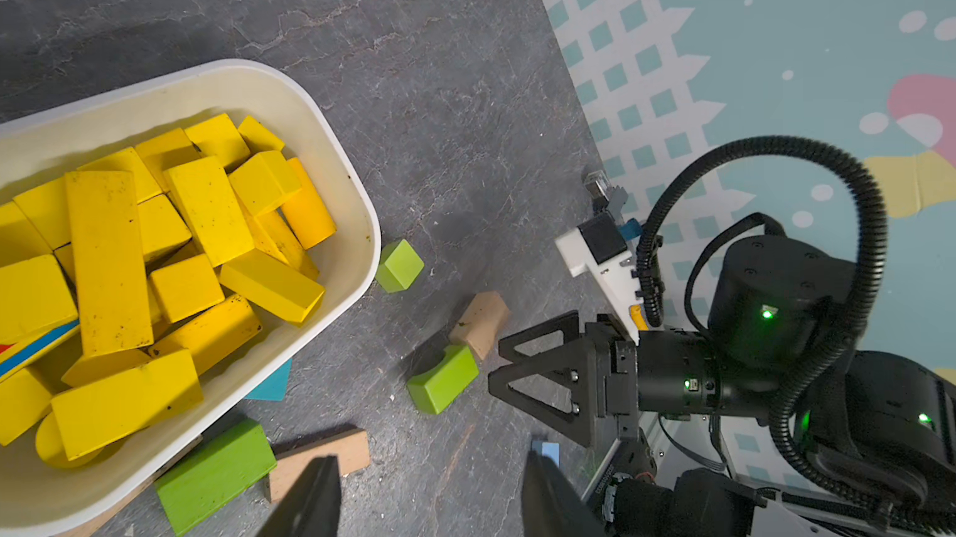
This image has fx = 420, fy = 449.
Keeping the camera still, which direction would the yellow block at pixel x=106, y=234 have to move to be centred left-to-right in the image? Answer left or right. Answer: right
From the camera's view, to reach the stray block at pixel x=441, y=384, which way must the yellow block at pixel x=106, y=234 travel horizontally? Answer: right
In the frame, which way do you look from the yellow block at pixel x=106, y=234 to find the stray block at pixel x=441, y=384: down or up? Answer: down
